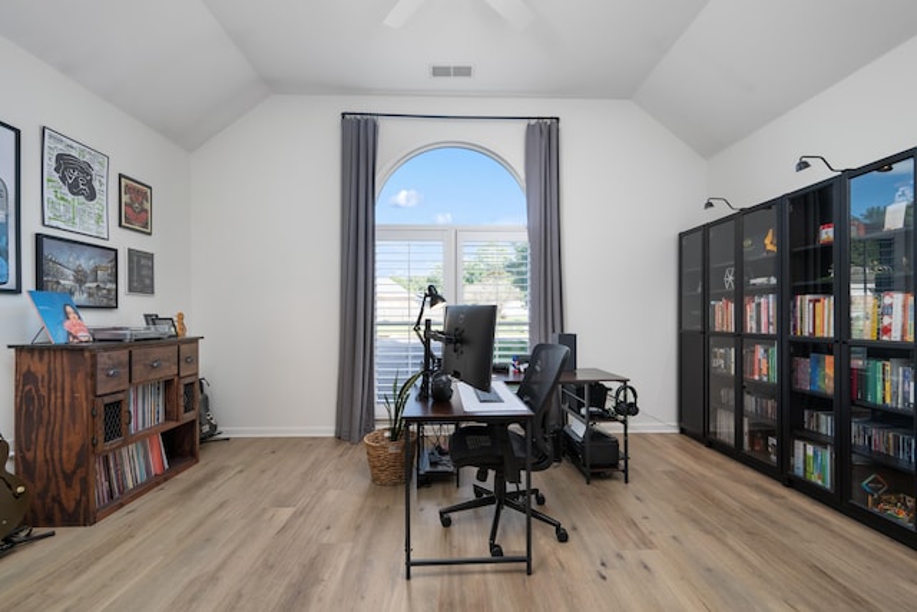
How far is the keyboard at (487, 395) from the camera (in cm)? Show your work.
Edge pixels: (474, 389), (503, 402)
Physical size ~ 17.2 cm
Size in the image = sqrt((503 - 474)**2 + (402 - 389)**2) = 32 px
Focal length ~ 400 px
Distance from the camera = focal length * physical size / size in the image = 400 * 17.2 / 32 = 215.0 cm
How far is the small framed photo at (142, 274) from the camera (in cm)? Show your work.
Edge pixels: (140, 250), (140, 294)
Physical size ~ 36.0 cm
Size in the image = 294 - 250 = 44 px
Distance from the camera = focal length * physical size / size in the image = 400 * 36.0 / 44 = 327.3 cm
